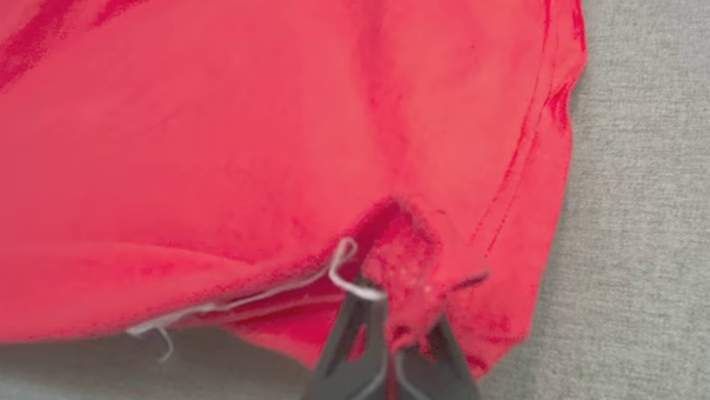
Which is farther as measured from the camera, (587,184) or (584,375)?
(587,184)

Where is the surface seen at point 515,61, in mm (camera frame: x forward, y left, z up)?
(217, -60, 51)

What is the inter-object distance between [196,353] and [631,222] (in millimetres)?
145

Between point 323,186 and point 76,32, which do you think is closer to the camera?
point 323,186

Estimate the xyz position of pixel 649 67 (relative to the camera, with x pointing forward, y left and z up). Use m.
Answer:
(0.212, -0.109, 0.049)

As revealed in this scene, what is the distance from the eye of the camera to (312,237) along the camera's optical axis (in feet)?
0.60

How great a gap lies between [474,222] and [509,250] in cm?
1.3

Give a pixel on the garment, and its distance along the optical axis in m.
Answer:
(147, 155), 0.249 m

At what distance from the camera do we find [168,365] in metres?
0.19

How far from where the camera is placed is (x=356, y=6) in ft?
0.91

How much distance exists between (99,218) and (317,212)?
94mm

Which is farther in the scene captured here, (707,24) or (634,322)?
(707,24)

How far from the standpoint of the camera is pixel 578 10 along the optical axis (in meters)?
0.23

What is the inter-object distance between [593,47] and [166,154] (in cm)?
17.8

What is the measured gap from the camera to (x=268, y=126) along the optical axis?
23.6 centimetres

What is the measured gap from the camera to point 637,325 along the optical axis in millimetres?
153

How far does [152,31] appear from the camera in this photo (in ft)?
1.10

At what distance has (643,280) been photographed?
0.525 ft
